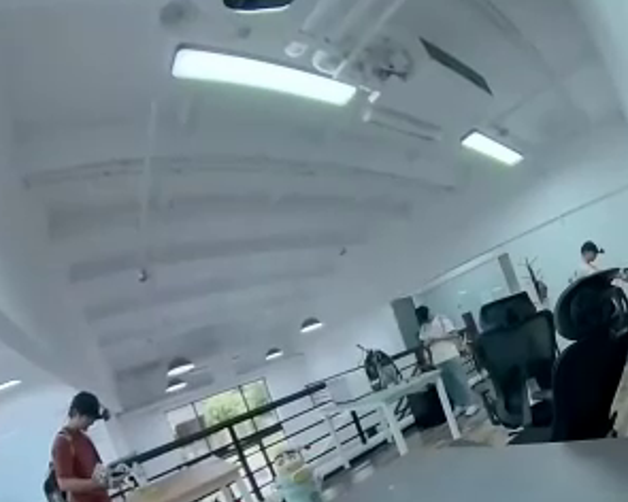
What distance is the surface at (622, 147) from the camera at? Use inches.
Its depth is about 125.5 inches.
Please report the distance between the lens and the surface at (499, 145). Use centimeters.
342.5 centimeters.
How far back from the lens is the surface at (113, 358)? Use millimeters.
It's roughly 5796 millimeters from the lens.
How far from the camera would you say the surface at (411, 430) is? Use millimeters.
It's about 3692 millimeters away.
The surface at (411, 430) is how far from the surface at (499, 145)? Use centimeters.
Roughly 378.3 centimeters.
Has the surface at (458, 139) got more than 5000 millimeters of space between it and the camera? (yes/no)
No
